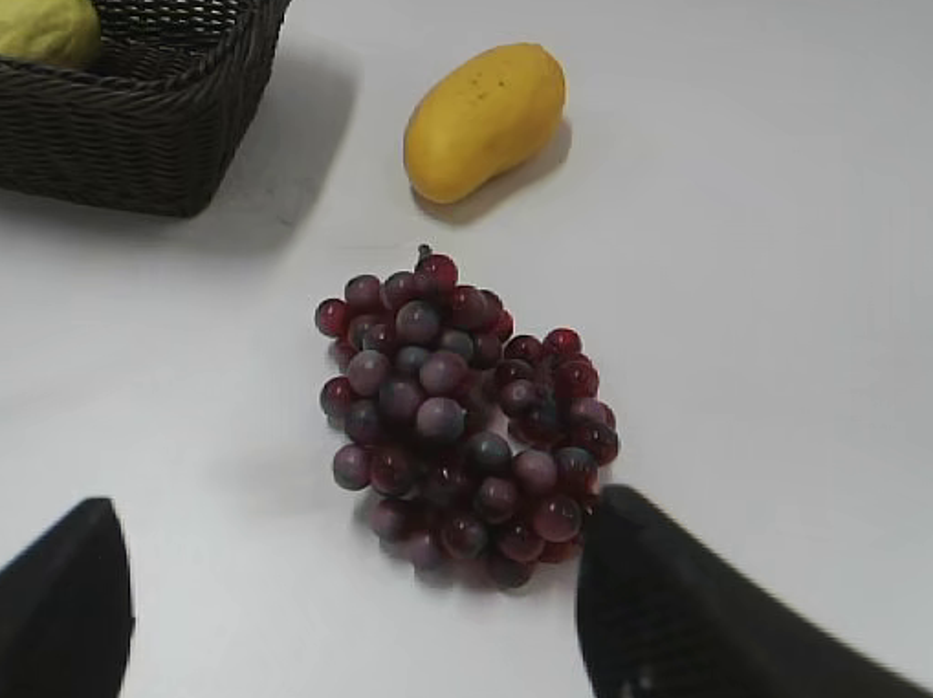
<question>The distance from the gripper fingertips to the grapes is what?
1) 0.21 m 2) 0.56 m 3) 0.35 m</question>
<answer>1) 0.21 m</answer>
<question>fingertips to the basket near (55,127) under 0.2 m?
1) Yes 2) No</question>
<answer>2) No</answer>
